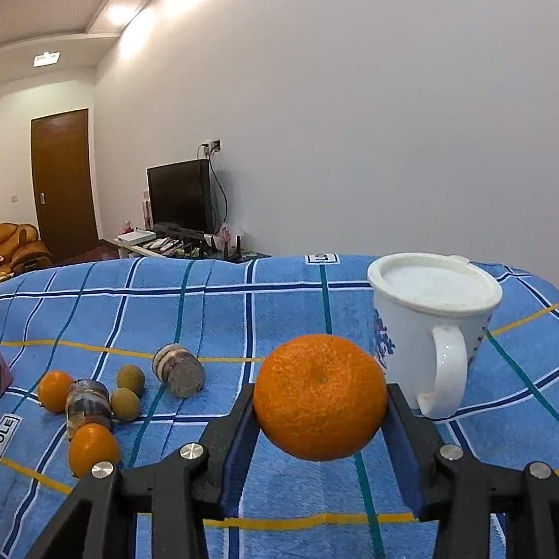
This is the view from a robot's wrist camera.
I'd like to know the width of the orange @ (319, 393). Give it in mm.

around 45 mm

Can you estimate how far the white mug @ (435, 303) is from the orange @ (319, 393) in mm?

around 111 mm

What's the distance from my viewpoint to the white mug in mm?

around 176 mm

Camera distance of the orange @ (319, 393) in mm?

around 94 mm

